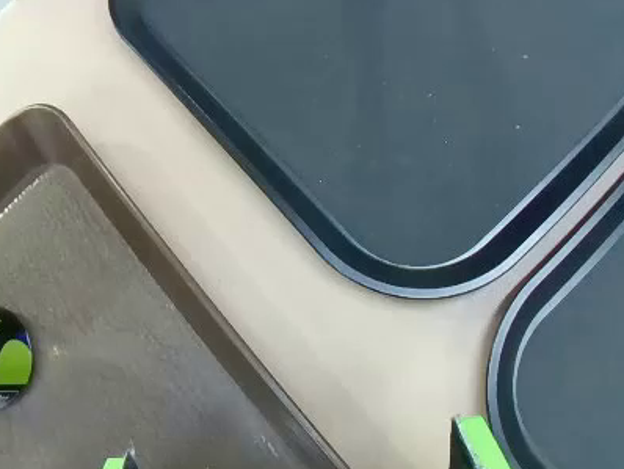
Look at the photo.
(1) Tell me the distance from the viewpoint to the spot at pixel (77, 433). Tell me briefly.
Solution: The spot at pixel (77, 433) appears at a camera distance of 23.9cm.
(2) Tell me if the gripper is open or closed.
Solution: The gripper is open, with its green tips spread wide apart.
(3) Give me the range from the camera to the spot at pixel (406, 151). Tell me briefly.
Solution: From the viewpoint of this photo, the spot at pixel (406, 151) is 25.2cm away.
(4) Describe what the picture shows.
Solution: A brown tray and two dark grey trays lie on a pale beige surface, with a round black and green object at the left edge and green gripper tips at the bottom.
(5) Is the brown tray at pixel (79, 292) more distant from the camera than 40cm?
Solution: No
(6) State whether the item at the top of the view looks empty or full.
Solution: The part in view looks empty apart from a few tiny specks.
